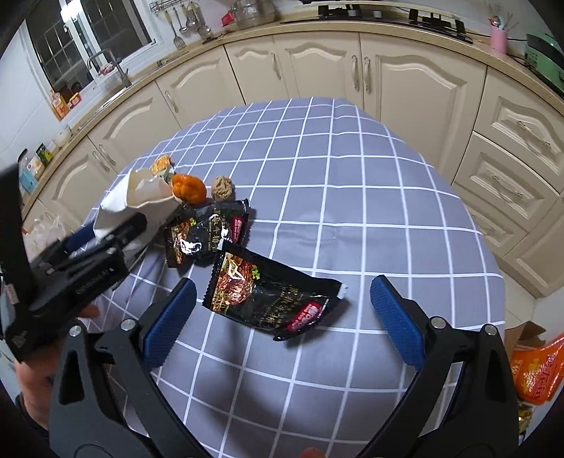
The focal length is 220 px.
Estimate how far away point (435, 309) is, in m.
0.106
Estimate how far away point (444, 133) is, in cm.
51.9
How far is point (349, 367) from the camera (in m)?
0.102
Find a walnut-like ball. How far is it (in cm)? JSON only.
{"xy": [223, 189], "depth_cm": 19.6}
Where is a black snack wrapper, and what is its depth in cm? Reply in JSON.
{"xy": [271, 299], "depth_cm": 12.3}
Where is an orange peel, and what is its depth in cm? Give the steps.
Position in the image: (189, 189)
Edge pixels: (183, 202), (196, 176)
Size in pixels = sqrt((196 - 183)^2 + (202 - 176)^2) = 29 px
Real size ≈ 2.4 cm
Depth = focal length * real size / size in pixels = 220 * 2.4 / 29 = 18.2 cm
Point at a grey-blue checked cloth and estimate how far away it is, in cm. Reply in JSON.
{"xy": [353, 197], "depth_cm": 17.1}
